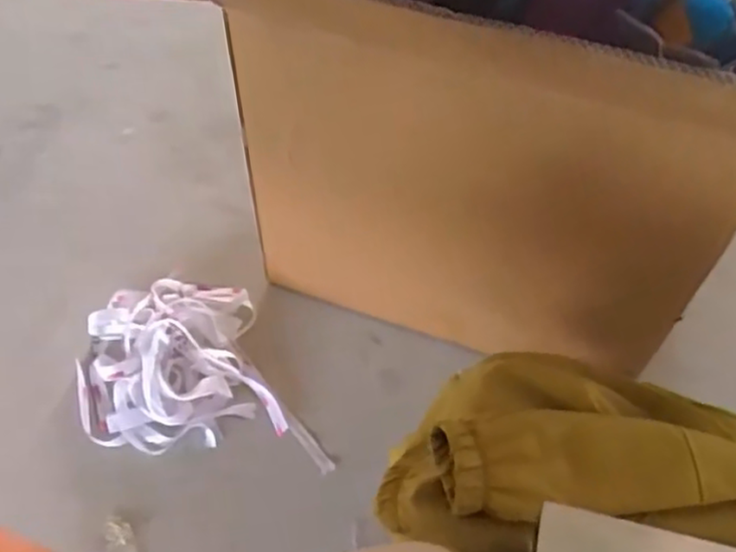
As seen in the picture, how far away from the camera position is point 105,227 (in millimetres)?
1220

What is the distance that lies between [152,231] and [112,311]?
21.8cm

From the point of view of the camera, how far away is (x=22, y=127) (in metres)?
1.360

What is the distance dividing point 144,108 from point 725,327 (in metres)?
1.143

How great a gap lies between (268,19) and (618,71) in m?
0.372

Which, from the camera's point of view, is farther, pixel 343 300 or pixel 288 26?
pixel 343 300

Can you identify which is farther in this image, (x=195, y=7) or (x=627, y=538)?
(x=195, y=7)

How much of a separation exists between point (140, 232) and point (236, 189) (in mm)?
184

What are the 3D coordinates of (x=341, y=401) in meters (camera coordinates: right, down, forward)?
(-0.040, 0.187, 1.037)

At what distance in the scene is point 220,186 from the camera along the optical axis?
1265 mm

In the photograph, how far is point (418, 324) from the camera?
1.094 m

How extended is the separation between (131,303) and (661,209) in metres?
0.784

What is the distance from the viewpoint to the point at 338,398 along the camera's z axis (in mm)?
1041

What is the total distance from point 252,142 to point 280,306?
12.15 inches

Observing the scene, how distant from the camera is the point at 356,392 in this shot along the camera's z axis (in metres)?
1.043

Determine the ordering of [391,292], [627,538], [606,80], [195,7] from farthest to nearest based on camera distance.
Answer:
1. [195,7]
2. [391,292]
3. [606,80]
4. [627,538]

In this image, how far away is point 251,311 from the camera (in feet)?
3.638

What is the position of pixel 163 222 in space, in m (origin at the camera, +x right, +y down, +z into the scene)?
(-0.364, -0.095, 1.241)

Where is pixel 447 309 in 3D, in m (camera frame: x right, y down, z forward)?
(0.121, 0.051, 1.059)

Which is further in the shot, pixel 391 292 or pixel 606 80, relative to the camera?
pixel 391 292

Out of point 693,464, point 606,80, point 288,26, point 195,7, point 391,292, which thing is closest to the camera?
point 693,464

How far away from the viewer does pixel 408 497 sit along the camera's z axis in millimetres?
584

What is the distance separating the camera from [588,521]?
0.481 m
